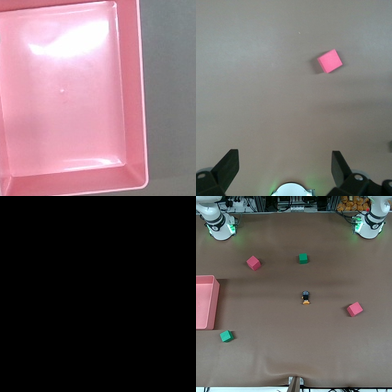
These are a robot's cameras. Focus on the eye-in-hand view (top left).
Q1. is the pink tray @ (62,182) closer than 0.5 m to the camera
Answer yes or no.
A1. No.

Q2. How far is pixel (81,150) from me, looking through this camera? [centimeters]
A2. 65.8

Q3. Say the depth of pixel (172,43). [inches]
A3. 26.3

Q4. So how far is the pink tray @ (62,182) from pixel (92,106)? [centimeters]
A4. 14.8

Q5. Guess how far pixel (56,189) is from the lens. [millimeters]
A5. 587

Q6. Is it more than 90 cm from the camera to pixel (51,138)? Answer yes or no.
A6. No.

